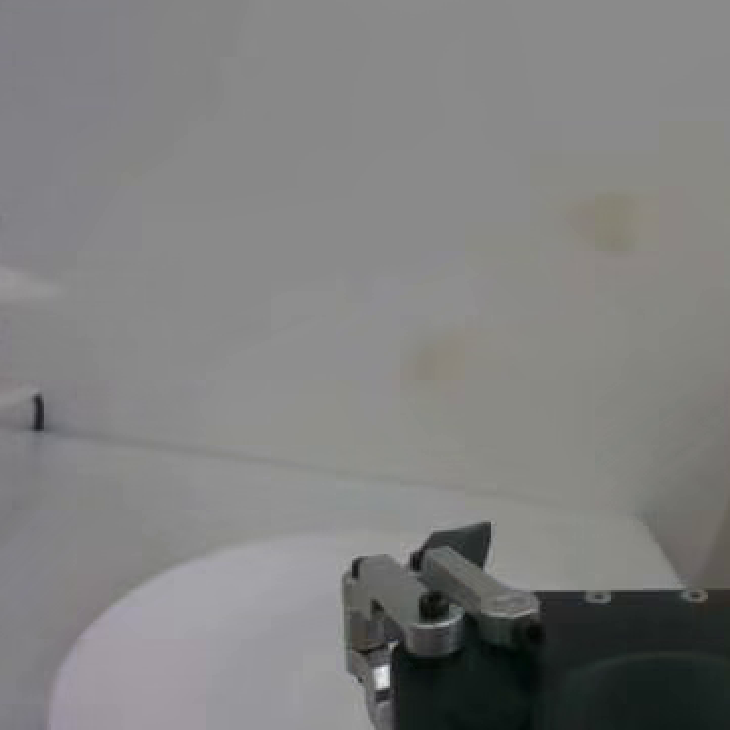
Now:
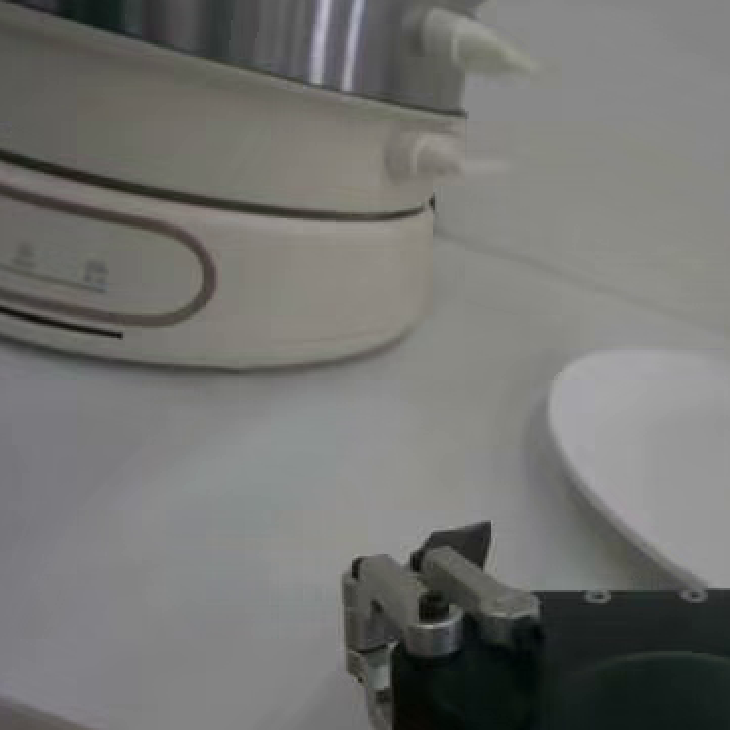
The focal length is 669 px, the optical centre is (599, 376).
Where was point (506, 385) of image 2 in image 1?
[66, 625]
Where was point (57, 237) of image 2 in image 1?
out of view
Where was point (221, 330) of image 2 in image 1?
out of view
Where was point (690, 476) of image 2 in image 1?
[263, 689]
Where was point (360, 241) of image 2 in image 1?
out of view
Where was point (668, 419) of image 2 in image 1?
[262, 621]
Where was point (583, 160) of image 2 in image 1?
[214, 337]
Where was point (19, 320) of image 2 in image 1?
out of view
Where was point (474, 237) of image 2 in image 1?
[99, 429]
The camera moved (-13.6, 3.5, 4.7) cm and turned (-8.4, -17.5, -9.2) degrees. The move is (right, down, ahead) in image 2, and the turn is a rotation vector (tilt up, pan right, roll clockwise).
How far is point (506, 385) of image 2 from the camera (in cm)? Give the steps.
Match in image 1: (66, 625)
Lens distortion: too large to triangulate
Estimated depth ≈ 43.6 cm
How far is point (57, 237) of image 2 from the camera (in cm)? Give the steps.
Match in image 1: out of view, so can't triangulate
Estimated depth ≈ 28.5 cm
